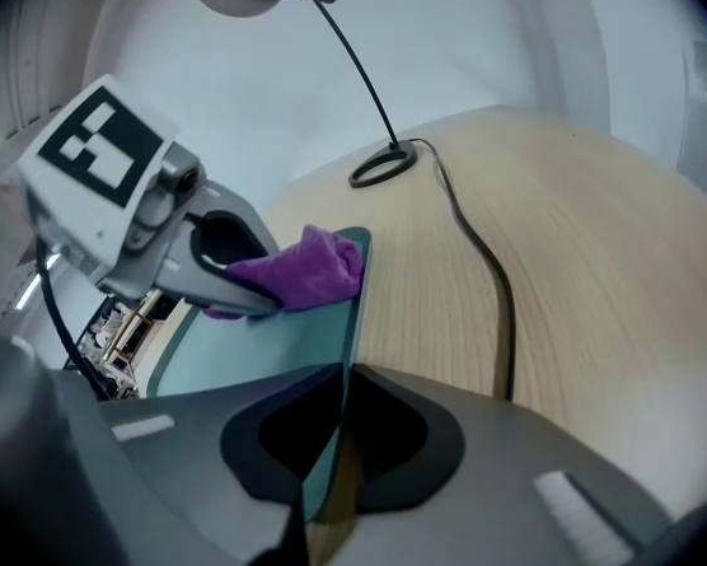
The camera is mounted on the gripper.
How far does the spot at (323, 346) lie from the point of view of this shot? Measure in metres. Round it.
0.14 m.
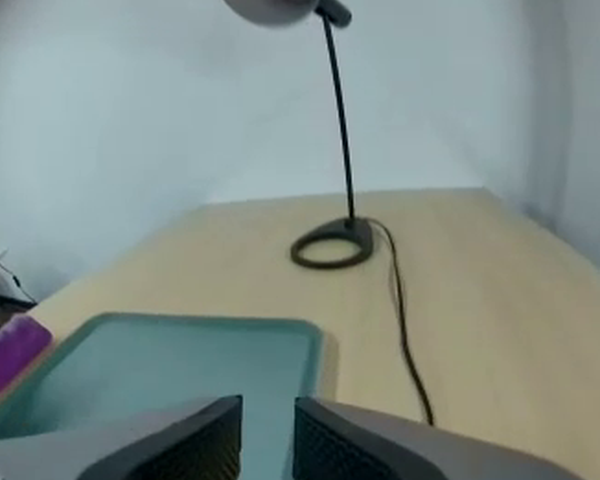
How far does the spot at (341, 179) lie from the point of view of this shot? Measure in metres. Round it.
0.86 m.
